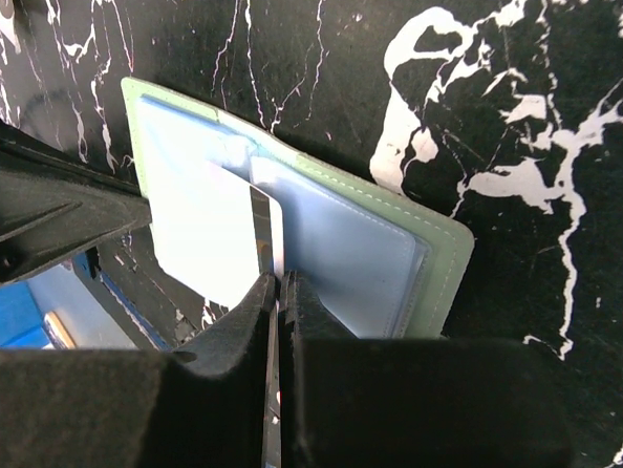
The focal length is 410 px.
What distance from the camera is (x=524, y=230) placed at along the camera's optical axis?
98 millimetres

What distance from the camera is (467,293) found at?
0.12m

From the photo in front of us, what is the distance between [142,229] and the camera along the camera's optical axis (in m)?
0.25

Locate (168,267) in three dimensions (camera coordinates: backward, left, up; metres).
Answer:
(-0.219, 0.077, -0.018)

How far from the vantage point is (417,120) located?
10.3cm

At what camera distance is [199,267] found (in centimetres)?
20.0

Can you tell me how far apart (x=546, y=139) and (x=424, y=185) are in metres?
0.03

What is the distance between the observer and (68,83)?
0.23 m

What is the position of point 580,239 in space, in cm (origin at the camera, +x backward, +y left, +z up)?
(-9.0, -5.9, -0.1)

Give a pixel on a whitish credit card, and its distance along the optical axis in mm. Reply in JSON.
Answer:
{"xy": [211, 239], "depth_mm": 184}

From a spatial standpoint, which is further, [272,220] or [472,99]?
[272,220]

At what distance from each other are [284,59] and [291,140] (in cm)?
2.5

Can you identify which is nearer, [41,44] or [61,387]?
[61,387]

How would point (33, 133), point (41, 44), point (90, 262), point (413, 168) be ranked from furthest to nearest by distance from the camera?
point (90, 262)
point (33, 133)
point (41, 44)
point (413, 168)

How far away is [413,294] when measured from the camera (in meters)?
0.12

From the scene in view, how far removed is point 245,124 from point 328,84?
3.9cm

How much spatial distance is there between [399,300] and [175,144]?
0.11 m

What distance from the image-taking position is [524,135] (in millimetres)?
89
